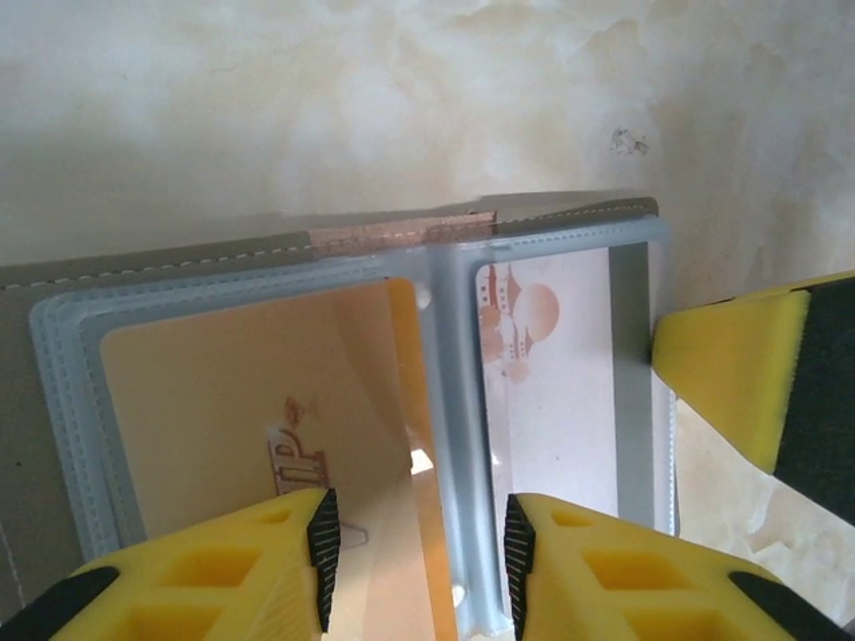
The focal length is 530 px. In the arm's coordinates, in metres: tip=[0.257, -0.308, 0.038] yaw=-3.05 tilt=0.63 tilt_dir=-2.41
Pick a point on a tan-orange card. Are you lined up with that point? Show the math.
Tan-orange card: at (250, 403)
Going straight down, the gripper lands at: (396, 495)
Gap right in the picture: about -0.027 m
Gap up in the picture: about 0.022 m
Picture right, in the arm's axes = (cos(yaw), sin(yaw)) = (cos(-3.05), sin(-3.05)) = (-0.996, -0.091)
Picture up, in the arm's axes = (-sin(yaw), cos(yaw)) = (0.091, -0.996)
Move = gap right * picture right + gap up * picture up = -0.027 * (-0.996, -0.091) + 0.022 * (0.091, -0.996) = (0.029, -0.019) m
Target = tip + move = (0.257, -0.308) + (0.029, -0.019) = (0.286, -0.327) m
Distance to move = sqrt(0.029^2 + (-0.019)^2) = 0.035 m
Lined up (within 0.02 m)? 0.035 >= 0.02, so no
